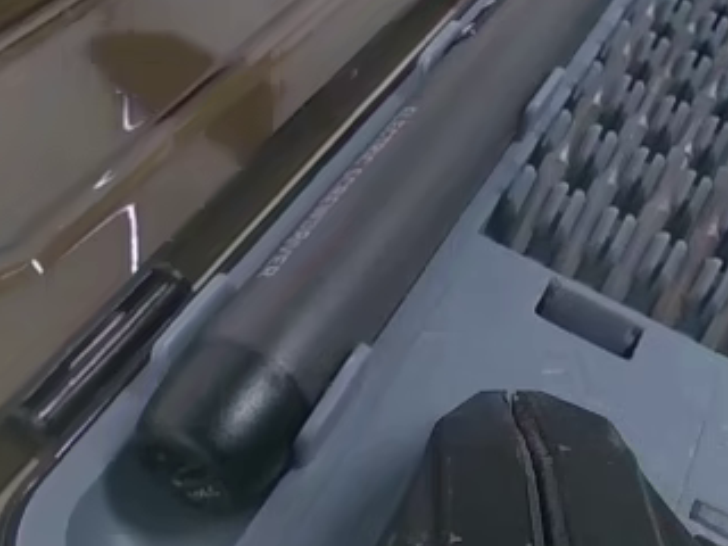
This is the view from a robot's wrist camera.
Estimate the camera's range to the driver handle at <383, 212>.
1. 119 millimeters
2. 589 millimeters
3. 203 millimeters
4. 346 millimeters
1
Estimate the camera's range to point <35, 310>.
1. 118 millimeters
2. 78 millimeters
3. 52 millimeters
1
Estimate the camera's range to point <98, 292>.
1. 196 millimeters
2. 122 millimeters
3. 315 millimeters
2
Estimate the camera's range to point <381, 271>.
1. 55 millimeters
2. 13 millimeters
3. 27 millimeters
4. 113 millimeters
4
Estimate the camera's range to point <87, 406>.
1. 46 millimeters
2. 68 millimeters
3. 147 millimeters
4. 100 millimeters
4
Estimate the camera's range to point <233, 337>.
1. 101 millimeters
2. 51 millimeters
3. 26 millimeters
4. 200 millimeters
1
